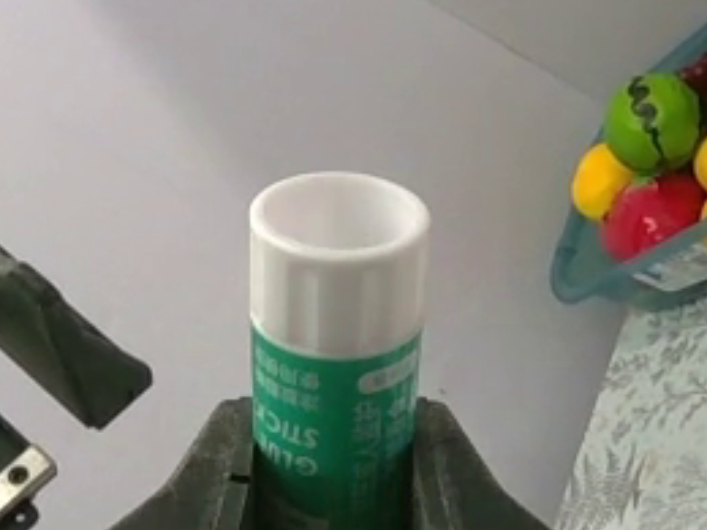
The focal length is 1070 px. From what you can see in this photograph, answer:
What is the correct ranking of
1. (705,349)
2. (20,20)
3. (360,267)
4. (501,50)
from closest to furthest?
(360,267) → (705,349) → (20,20) → (501,50)

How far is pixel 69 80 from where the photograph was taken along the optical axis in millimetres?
931

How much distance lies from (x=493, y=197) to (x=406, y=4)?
8.24 inches

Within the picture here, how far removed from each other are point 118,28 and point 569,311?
1.624 ft

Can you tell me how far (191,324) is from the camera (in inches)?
36.02

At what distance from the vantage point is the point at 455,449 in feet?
0.413

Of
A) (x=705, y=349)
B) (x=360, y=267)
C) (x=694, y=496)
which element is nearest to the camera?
(x=360, y=267)

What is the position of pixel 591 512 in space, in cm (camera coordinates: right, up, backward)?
(19.6, -20.4, -87.4)

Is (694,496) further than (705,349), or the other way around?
(705,349)

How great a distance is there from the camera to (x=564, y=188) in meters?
1.063

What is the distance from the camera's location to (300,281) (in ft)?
0.356

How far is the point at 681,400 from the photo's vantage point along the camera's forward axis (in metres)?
0.835

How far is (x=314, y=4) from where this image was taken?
3.362ft

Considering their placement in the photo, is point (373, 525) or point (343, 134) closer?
point (373, 525)

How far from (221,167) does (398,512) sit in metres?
0.845

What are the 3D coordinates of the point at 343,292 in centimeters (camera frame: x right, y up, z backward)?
(-0.1, -0.3, -10.8)

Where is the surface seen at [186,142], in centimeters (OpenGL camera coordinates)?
(-14.8, 10.8, -95.2)

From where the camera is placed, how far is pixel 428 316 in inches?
38.76

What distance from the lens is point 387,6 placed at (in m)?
1.050

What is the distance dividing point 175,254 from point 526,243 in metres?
0.339

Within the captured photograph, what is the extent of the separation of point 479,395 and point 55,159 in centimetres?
43.0

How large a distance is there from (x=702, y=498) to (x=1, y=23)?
687 mm

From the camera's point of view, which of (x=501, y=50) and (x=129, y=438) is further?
(x=501, y=50)
